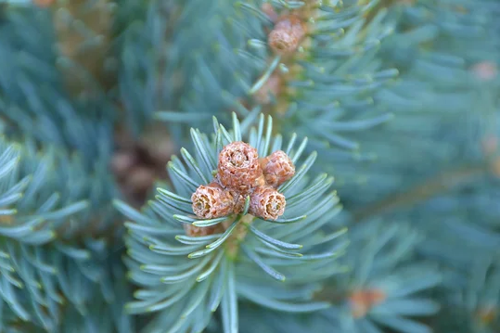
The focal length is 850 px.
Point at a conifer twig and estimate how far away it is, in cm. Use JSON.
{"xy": [424, 190], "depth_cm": 27.0}
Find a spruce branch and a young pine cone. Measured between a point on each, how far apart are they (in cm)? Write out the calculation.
Spruce branch: pixel (234, 240), depth ≈ 19.3 cm
Young pine cone: pixel (239, 167), depth ≈ 17.7 cm
Gap in the image plane ≈ 1.6 cm
Depth gap = 19.3 - 17.7 = 1.6 cm
Total distance = √(gap in the image plane² + depth gap²) = √(1.6² + 1.6²) = 2.3 cm
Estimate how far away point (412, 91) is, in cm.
24.9
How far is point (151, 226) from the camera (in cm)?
19.7
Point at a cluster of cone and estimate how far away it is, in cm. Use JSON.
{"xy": [245, 184], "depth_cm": 17.9}
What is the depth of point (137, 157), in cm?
25.6
